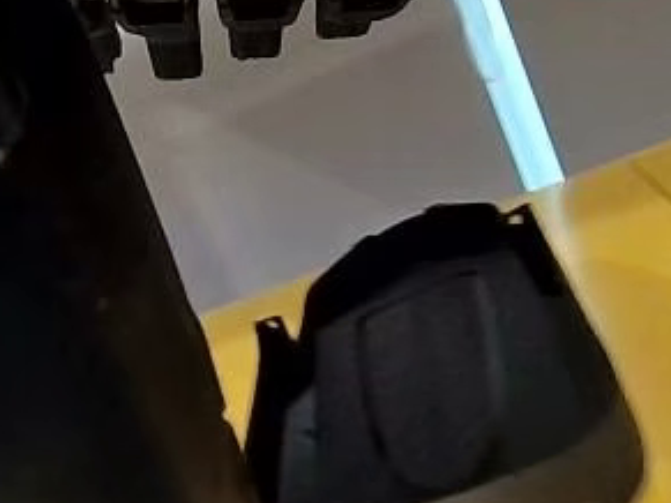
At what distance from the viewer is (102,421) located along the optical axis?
0.244 feet

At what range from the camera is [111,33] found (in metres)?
0.12

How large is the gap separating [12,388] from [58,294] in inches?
0.42

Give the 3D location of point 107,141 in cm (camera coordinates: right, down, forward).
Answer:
(-2.4, -1.1, 6.9)

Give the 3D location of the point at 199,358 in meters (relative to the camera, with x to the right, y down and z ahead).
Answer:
(-0.018, 0.014, 0.088)

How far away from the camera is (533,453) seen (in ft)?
0.46

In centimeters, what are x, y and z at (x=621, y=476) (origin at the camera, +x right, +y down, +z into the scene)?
(6.3, 5.1, 17.6)

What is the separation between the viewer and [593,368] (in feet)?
0.49

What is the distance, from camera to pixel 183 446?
0.09 m

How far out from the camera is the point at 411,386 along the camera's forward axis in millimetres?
140

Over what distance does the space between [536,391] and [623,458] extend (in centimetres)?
4.0

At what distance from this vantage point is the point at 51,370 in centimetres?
6.8

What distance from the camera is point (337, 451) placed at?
135mm

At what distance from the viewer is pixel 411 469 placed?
5.26 inches

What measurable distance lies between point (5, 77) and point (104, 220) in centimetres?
1.9
